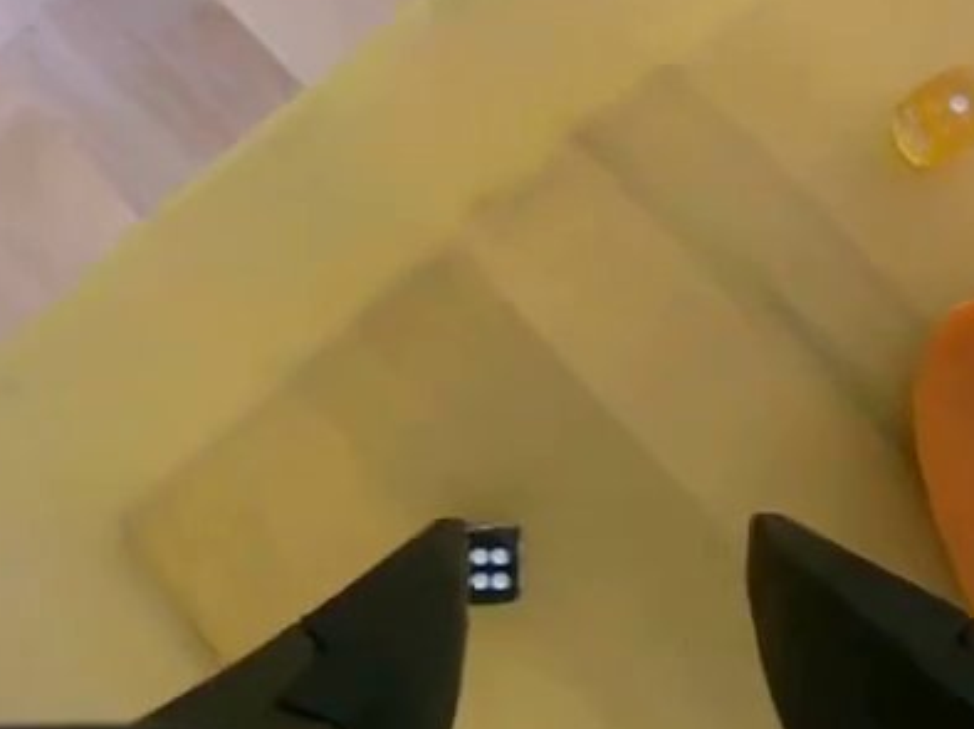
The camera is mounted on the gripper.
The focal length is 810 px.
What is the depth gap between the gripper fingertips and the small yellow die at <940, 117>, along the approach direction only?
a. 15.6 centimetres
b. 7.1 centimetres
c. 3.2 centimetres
b.
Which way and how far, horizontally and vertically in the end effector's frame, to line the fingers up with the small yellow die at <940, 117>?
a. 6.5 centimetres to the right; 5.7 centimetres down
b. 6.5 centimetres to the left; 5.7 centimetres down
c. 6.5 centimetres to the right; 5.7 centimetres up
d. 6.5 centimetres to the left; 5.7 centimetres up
c.
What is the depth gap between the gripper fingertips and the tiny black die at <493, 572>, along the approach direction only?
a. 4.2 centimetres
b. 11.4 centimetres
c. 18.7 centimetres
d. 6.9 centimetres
a.
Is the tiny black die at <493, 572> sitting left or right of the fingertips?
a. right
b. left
b.
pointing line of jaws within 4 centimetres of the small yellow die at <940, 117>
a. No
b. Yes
a.
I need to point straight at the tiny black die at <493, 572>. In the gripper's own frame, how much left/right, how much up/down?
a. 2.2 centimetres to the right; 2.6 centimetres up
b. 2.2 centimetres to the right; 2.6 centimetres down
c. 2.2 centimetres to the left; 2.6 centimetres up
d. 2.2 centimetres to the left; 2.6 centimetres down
d.
